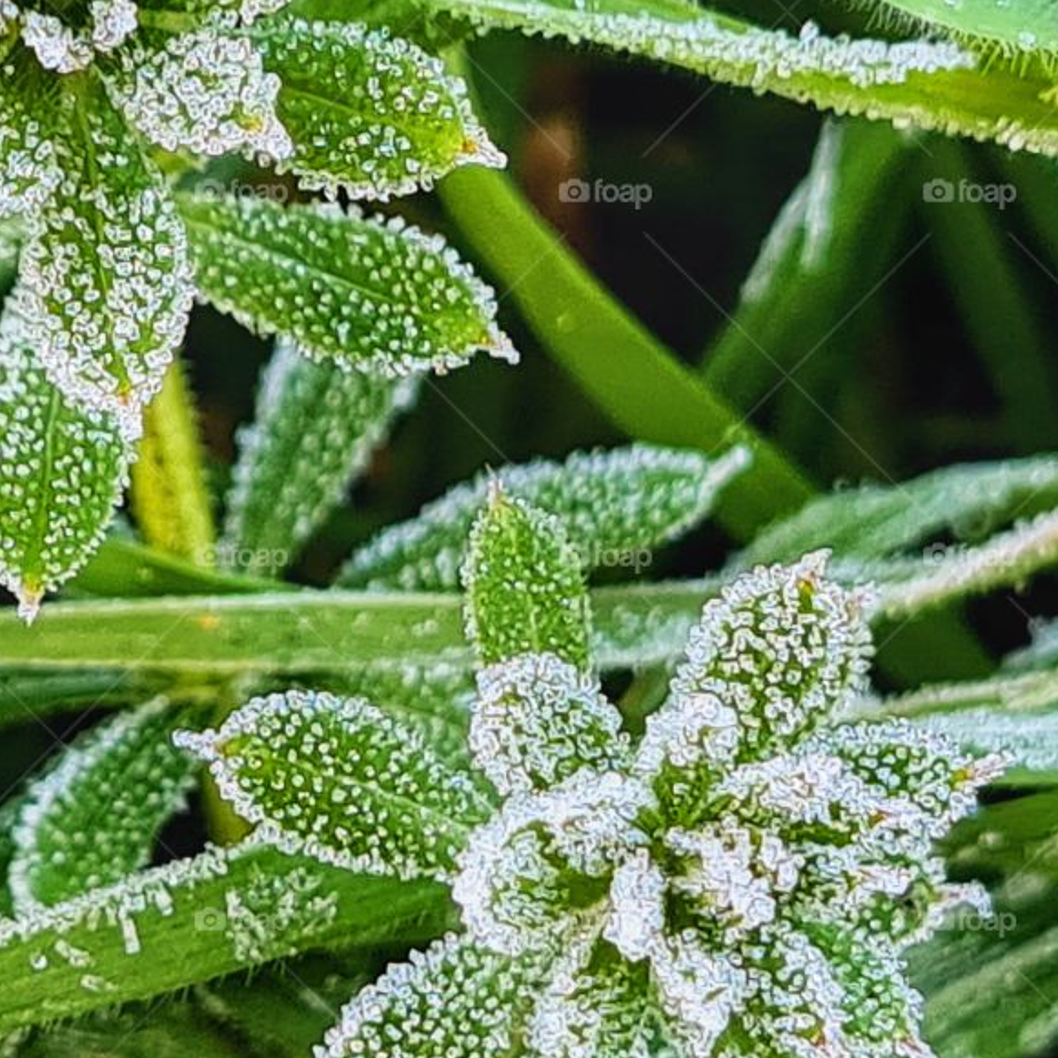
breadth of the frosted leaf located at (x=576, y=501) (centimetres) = 0.4
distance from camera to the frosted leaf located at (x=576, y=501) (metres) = 0.107
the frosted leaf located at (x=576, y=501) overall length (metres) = 0.015
